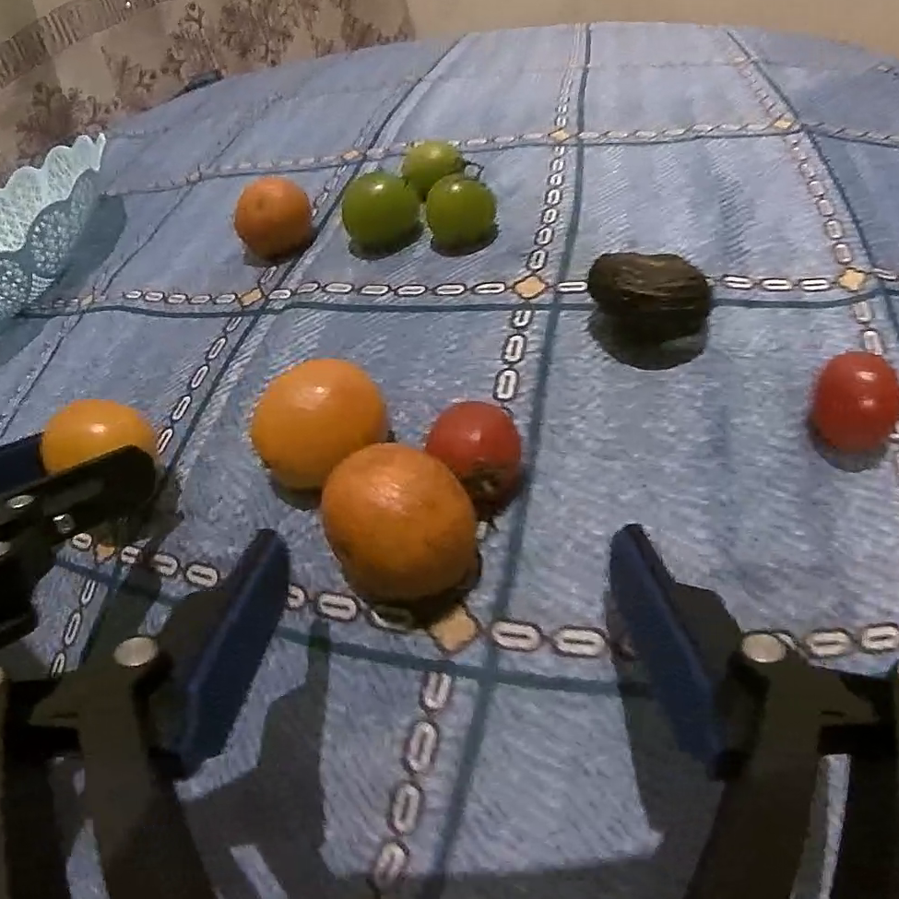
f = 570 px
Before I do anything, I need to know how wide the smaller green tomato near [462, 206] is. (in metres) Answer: 0.029
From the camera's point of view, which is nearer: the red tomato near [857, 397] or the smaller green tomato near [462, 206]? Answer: red tomato
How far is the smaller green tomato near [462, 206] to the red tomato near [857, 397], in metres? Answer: 0.162
